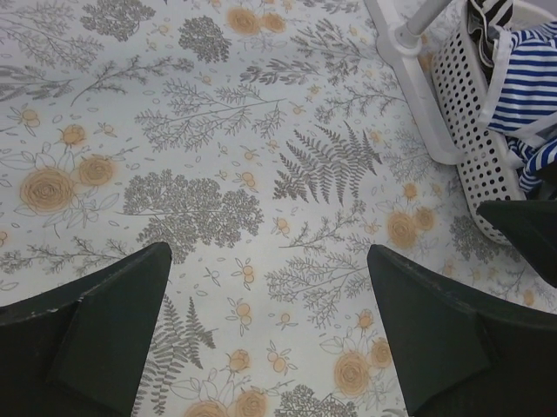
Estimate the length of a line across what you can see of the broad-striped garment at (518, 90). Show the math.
True size: about 11.5 cm
Endpoints: (518, 31), (518, 137)
Size in pixels = 137 - 31 = 106 px
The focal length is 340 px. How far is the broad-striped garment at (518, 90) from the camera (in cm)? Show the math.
Distance = focal length * true size / size in pixels = 340 * 11.5 / 106 = 36.9 cm
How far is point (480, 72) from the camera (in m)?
0.395
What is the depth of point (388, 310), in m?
0.127
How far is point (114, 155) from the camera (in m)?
0.313
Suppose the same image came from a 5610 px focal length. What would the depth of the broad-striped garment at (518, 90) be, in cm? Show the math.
Distance = focal length * true size / size in pixels = 5610 * 11.5 / 106 = 608.6 cm
